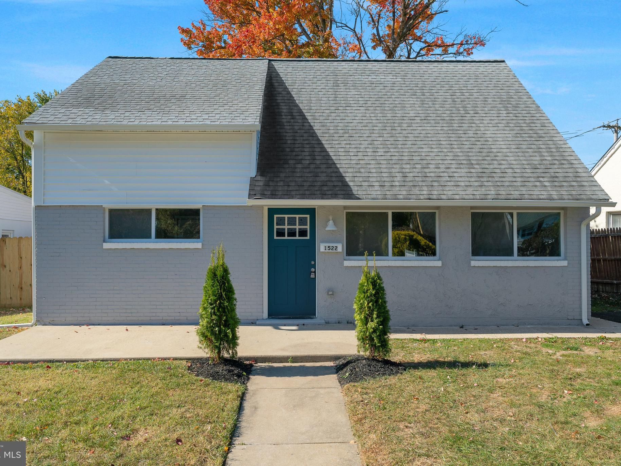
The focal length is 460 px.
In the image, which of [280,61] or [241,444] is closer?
[241,444]

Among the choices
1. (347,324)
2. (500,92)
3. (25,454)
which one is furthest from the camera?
(500,92)

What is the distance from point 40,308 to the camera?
987 cm

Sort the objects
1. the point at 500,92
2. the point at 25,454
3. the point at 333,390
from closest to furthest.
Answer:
the point at 25,454 → the point at 333,390 → the point at 500,92

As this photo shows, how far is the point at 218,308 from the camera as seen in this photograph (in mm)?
6652

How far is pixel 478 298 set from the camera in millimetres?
10165

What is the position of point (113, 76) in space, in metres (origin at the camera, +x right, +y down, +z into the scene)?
(-5.16, -4.09, 11.98)

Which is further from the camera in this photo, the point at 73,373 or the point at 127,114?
the point at 127,114

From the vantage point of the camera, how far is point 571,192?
10010 millimetres

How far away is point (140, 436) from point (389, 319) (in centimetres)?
373

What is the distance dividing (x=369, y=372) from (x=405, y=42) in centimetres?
2135

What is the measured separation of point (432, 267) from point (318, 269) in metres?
2.46

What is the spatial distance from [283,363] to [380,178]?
4.72 meters

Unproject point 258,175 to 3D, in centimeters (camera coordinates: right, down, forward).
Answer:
(-112, -125, 1000)

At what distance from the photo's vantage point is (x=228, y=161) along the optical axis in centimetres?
1004

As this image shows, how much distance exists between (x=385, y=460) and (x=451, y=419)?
1.21m

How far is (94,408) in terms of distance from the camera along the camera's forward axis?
5205 mm

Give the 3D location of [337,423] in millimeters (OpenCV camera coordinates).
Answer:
(294, 2105, 5130)

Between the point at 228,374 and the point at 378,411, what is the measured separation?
2.22m

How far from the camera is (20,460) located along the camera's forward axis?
4084 mm

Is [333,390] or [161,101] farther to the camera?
[161,101]

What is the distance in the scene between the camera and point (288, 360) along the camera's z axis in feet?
24.5

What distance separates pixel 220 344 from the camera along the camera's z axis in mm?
6668
